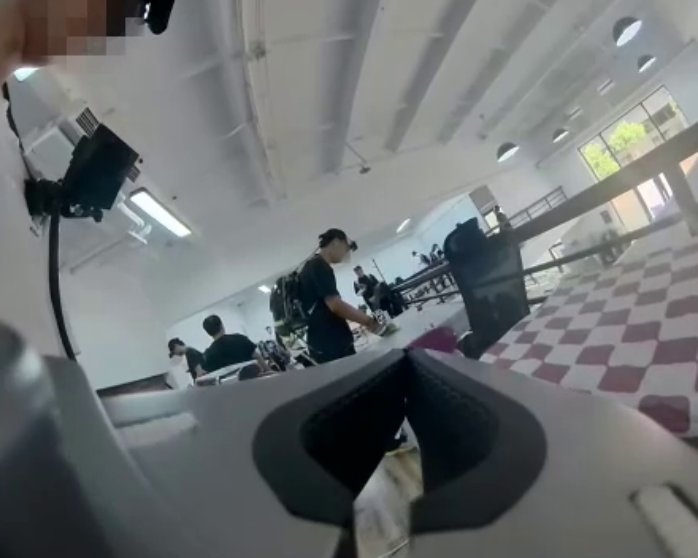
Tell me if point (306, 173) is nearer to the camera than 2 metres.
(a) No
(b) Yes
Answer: (a)
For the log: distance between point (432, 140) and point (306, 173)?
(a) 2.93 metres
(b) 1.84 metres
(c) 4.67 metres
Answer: (a)
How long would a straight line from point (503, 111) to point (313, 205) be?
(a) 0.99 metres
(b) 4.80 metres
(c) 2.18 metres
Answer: (b)
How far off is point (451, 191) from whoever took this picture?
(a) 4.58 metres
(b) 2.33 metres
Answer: (a)
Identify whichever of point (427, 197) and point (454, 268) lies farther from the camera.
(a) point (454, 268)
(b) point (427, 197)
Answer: (b)
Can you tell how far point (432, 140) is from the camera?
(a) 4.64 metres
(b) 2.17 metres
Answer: (a)
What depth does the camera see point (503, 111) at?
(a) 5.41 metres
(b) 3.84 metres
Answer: (b)
